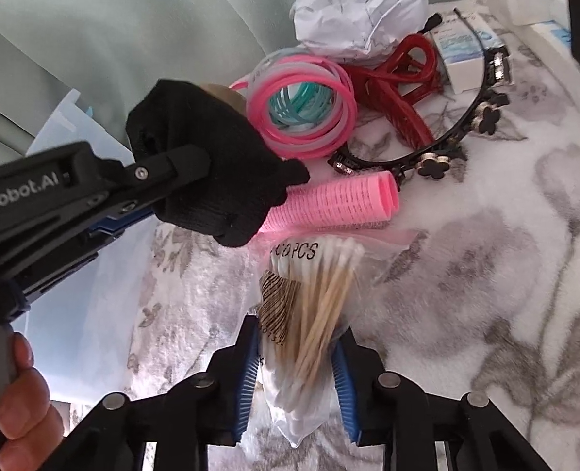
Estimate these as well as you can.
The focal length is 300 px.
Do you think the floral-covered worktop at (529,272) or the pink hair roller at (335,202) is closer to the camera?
The floral-covered worktop.

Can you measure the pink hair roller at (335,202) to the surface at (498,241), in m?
0.071 metres.

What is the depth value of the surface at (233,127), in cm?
11.6 centimetres.

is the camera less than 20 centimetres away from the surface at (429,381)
Yes.

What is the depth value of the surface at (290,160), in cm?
13.3 centimetres.

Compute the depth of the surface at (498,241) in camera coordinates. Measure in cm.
9.6 centimetres.

